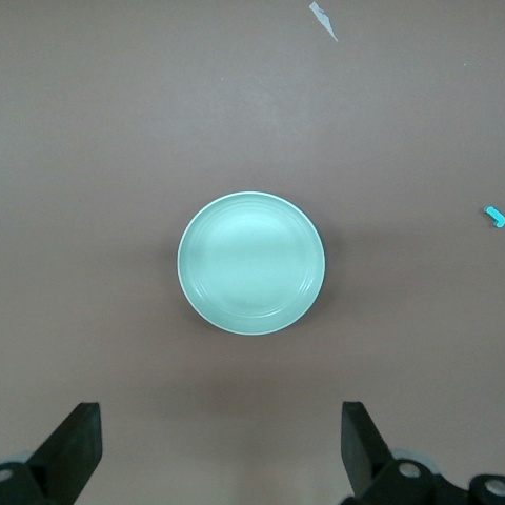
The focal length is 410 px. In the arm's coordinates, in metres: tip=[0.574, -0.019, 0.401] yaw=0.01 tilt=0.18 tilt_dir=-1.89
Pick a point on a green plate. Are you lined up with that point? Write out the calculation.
Green plate: pixel (250, 264)
Where the gripper would land: (257, 228)
Error right in the picture ~ -0.010 m
Error up in the picture ~ -0.051 m
Picture right, in the arm's axes = (cos(yaw), sin(yaw)) = (cos(0.01), sin(0.01)) = (1.000, 0.010)
Picture up, in the arm's axes = (-sin(yaw), cos(yaw)) = (-0.010, 1.000)
Move = error right * picture right + error up * picture up = -0.010 * (1.000, 0.010) + (-0.051) * (-0.010, 1.000) = (-0.009, -0.051) m
New position = tip + move = (0.574, -0.019) + (-0.009, -0.051) = (0.565, -0.070) m
Distance to move = sqrt((-0.009)**2 + (-0.051)**2) = 0.052 m
Lined up (within 0.02 m)? 0.052 >= 0.02, so no
